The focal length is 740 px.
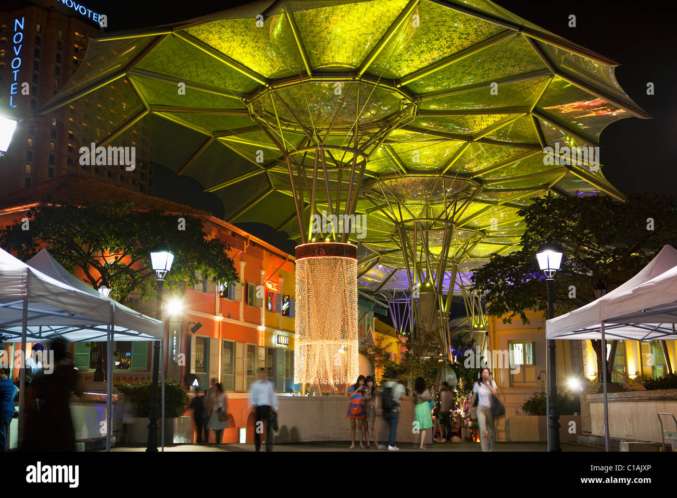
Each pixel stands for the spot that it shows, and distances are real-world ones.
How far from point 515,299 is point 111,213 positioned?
1471 centimetres

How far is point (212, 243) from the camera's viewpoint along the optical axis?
28000mm

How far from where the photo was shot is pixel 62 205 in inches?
1062

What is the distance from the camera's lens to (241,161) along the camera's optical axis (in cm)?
3431

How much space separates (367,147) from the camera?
28.4m

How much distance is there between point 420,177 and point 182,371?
49.7 ft

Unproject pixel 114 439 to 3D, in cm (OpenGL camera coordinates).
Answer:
(-600, -512, -1977)

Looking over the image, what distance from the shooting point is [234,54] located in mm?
23094

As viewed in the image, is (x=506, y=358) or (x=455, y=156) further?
(x=506, y=358)

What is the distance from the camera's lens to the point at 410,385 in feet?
97.9

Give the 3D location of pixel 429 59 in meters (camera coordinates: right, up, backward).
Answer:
(2.89, 6.04, -23.47)

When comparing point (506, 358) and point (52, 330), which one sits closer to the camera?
point (52, 330)

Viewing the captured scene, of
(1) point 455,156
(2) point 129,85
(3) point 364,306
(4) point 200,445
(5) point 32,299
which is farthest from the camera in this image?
(3) point 364,306

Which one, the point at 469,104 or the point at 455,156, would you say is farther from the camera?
the point at 455,156

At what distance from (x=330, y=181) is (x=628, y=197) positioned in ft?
51.3

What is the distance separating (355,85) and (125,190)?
19.2 meters

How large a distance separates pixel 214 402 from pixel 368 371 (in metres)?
28.7

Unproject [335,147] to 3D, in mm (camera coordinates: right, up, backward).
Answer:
(-94, 3328, -24094)

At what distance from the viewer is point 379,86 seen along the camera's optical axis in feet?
80.3

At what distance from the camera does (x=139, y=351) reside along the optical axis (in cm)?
3562

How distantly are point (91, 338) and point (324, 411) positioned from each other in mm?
8392

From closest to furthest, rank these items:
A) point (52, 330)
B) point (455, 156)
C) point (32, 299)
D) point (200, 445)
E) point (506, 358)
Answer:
point (32, 299) → point (52, 330) → point (200, 445) → point (455, 156) → point (506, 358)

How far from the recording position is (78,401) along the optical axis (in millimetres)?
16953
